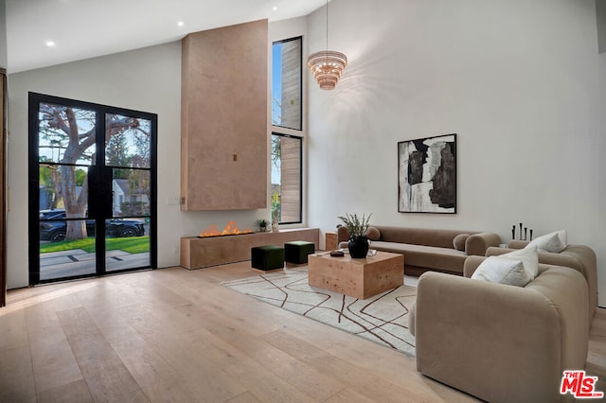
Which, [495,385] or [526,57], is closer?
[495,385]

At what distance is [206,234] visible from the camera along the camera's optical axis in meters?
6.48

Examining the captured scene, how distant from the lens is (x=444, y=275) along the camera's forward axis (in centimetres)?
226

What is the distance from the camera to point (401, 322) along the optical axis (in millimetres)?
3365

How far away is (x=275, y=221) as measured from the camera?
24.6ft

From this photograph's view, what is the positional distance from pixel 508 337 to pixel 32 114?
242 inches

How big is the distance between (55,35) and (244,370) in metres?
4.26

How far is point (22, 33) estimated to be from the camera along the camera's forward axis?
134 inches

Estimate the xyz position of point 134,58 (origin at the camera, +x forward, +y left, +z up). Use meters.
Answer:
(5.66, 2.95, 2.51)

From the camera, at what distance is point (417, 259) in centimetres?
519

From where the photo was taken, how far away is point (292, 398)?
2096 mm

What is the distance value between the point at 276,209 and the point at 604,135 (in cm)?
601

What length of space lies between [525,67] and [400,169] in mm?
2490

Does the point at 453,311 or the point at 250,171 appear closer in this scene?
the point at 453,311

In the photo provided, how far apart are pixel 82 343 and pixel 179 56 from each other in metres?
5.27

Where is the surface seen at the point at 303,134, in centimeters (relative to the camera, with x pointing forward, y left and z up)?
(832, -1, 172)

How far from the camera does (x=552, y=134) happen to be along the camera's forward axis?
15.0 feet

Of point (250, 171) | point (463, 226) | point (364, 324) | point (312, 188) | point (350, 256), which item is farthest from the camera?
point (312, 188)

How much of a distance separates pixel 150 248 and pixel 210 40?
13.5 ft

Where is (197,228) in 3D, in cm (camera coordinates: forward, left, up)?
(644, 210, -54)

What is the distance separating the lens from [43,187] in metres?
4.77

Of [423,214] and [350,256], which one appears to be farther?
[423,214]

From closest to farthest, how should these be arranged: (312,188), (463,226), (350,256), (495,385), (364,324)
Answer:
(495,385) → (364,324) → (350,256) → (463,226) → (312,188)
